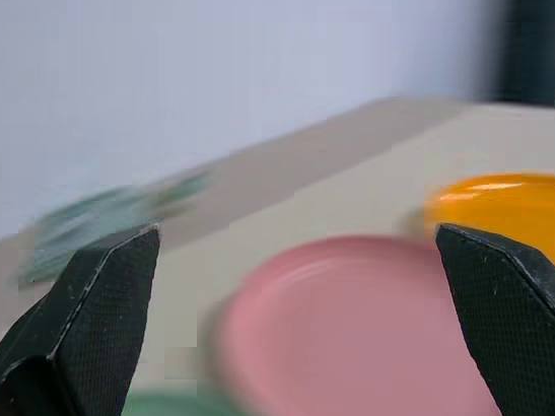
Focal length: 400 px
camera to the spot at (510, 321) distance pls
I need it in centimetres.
7.3cm
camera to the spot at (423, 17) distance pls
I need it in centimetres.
89.4cm
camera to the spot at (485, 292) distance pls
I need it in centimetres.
8.1cm
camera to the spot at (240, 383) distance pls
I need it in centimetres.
22.7cm
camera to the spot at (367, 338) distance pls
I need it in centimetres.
26.7cm
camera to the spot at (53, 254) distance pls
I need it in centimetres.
40.9cm
